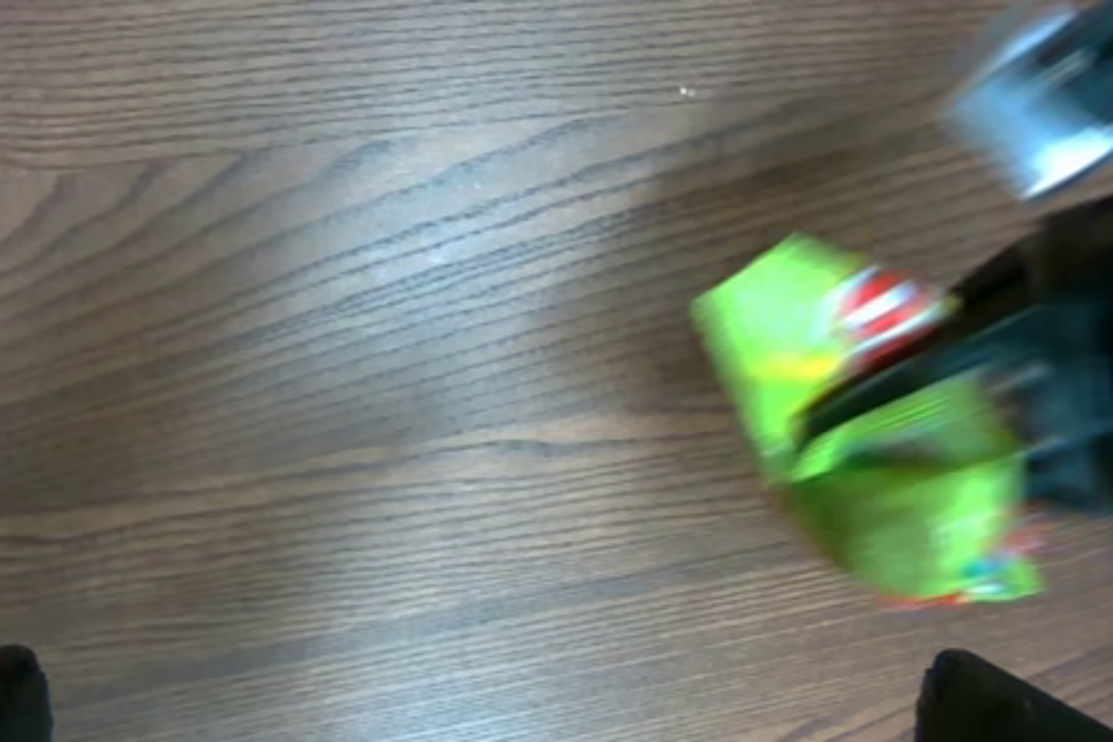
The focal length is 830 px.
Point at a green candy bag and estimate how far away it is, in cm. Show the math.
Pixel: (900, 489)
Edges: (774, 484), (976, 383)
Apparent size = √((976 - 774)² + (484 - 383)²) = 226 px
Physical size ≈ 6.8 cm
Distance = focal length · physical size / apparent size = 830 · 6.8 / 226 = 25.0 cm
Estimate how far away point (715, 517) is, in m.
0.365
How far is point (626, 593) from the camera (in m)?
0.362
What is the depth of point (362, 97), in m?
0.314
